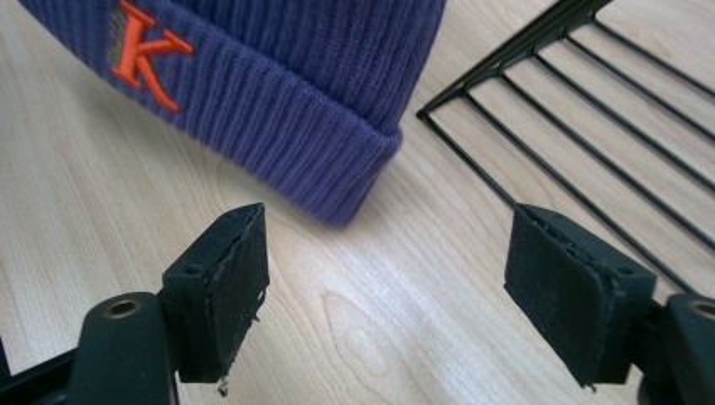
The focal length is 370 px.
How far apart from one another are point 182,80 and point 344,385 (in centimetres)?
15.1

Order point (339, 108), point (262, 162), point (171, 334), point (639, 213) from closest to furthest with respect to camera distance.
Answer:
point (171, 334), point (339, 108), point (262, 162), point (639, 213)

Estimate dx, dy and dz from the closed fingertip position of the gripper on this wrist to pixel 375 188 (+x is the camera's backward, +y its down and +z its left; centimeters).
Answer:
(-9.0, -1.4, -0.1)

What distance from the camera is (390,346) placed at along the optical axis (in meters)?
0.164

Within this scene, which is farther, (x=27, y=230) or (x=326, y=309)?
(x=27, y=230)

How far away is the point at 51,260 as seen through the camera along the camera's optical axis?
18.6 centimetres

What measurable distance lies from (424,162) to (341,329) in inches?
4.00

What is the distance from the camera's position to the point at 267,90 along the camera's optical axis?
15.1cm

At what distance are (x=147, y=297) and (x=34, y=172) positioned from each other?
0.689ft

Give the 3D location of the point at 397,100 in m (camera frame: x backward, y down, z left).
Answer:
(-0.144, -0.040, -0.016)

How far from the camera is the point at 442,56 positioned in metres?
0.250

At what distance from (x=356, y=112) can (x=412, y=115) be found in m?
0.086

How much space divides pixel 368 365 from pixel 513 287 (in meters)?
0.090

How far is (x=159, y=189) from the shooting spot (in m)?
0.204

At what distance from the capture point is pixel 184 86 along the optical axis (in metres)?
0.162

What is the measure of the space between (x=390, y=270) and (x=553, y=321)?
0.343 feet

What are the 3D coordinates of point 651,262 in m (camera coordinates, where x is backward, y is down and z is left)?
(-0.179, 0.030, -0.145)

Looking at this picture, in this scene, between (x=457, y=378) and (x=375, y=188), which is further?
(x=375, y=188)

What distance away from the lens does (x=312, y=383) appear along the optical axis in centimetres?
15.8

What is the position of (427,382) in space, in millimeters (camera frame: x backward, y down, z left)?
(-157, 78, -30)

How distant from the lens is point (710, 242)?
18.1cm

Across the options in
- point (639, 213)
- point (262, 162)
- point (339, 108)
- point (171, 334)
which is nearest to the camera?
point (171, 334)

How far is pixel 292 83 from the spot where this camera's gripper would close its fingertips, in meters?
0.073

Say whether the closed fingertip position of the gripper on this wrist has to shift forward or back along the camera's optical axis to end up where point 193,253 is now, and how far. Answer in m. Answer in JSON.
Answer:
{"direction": "back", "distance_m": 0.040}

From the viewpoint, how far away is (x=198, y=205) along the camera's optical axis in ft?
0.654

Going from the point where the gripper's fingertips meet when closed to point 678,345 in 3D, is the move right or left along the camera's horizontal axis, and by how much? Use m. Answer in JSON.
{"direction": "right", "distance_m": 0.041}
